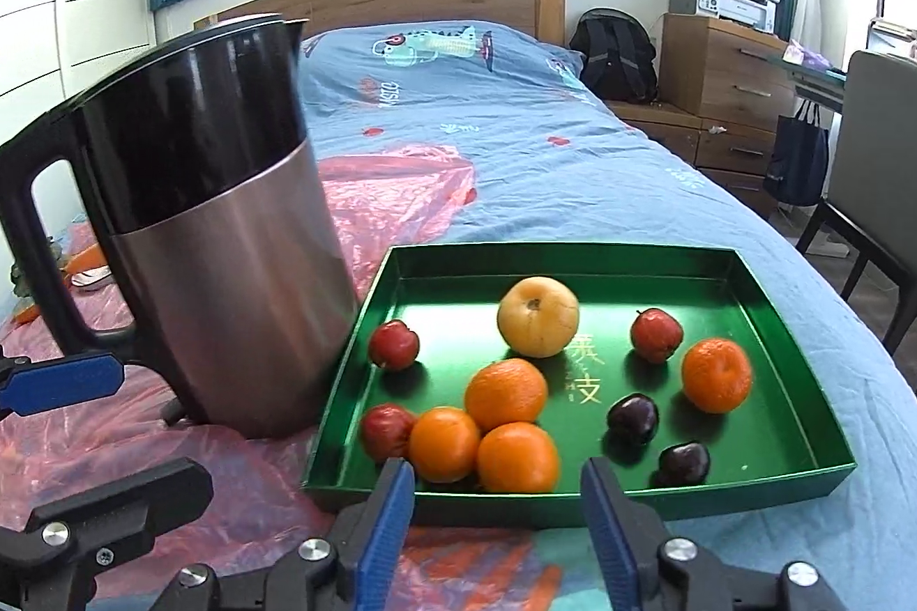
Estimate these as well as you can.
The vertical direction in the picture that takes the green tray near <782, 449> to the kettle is up.
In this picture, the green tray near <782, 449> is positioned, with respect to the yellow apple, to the right.
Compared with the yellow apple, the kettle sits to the left in the photo.
